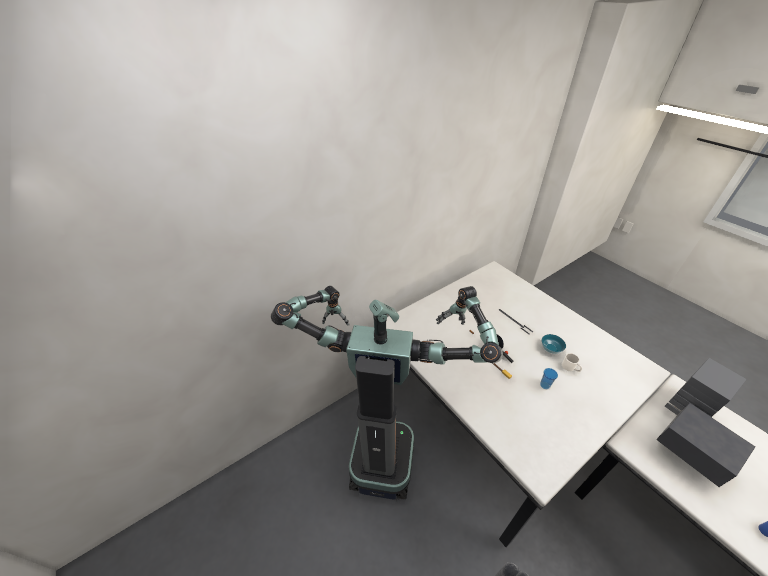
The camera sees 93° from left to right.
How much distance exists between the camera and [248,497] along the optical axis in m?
2.55

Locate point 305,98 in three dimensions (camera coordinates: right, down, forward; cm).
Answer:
(-34.7, -83.7, 159.8)

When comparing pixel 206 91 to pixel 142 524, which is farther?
pixel 142 524

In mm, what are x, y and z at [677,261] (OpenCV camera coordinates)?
(3173, -287, 3915)

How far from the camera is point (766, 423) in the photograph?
114.45 inches

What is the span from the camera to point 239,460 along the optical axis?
8.999 ft

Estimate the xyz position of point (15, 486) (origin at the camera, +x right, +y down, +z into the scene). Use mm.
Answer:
(-1817, 979, 1786)

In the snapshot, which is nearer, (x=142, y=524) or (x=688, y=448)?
(x=688, y=448)

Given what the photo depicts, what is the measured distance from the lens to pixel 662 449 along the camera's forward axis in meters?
2.01

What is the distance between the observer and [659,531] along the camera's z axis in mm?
2365

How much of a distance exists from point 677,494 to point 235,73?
282.1cm

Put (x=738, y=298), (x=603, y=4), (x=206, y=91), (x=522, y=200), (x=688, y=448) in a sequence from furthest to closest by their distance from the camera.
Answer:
(x=738, y=298) > (x=522, y=200) > (x=603, y=4) > (x=688, y=448) > (x=206, y=91)

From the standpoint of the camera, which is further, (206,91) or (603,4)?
(603,4)

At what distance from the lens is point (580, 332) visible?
2.47 metres

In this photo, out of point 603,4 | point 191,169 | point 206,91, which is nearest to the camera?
point 206,91

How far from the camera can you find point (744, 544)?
167.6 centimetres

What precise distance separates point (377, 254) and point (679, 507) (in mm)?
2107

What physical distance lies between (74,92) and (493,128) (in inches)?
85.75

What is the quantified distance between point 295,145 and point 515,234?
2361 millimetres

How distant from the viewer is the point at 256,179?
1.67 meters

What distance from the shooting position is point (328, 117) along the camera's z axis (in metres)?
1.71

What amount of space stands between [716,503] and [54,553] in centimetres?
368.6

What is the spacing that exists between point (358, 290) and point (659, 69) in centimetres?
293.8
